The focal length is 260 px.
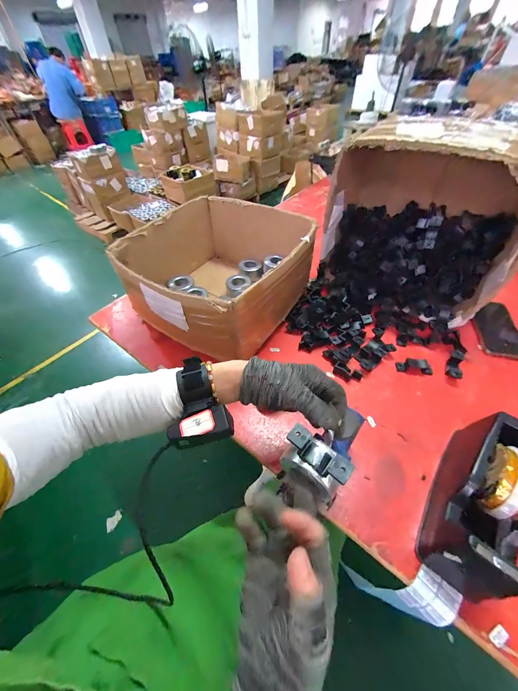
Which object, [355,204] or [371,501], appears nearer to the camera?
[371,501]

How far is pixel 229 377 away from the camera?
0.296m

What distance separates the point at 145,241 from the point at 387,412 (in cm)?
59.3

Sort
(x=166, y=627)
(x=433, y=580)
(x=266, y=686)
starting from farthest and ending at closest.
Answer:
(x=166, y=627) > (x=433, y=580) > (x=266, y=686)

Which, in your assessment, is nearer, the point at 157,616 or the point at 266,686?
the point at 266,686

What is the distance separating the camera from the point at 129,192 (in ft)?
7.618

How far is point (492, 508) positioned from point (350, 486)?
153mm

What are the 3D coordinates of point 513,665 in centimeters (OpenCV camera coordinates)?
(25.4, 31.9, 26.7)

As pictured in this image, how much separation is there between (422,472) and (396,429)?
69mm

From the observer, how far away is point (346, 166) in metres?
0.525

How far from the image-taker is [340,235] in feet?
2.144

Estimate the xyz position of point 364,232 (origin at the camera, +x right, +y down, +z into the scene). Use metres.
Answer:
(0.252, -0.272, 0.621)

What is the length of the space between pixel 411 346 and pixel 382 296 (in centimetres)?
13.6

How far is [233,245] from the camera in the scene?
72.2cm

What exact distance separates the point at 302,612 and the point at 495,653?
273 millimetres

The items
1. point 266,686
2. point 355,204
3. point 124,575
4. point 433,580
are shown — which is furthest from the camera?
point 355,204

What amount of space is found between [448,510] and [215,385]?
317 mm

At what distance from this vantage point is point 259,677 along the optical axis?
0.184 metres

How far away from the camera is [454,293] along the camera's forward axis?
0.545 meters

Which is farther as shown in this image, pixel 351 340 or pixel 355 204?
pixel 355 204

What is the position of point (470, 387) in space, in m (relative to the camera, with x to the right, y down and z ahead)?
(0.381, 0.075, 0.475)

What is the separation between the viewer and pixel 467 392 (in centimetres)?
46.9

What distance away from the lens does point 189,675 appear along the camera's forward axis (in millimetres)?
315
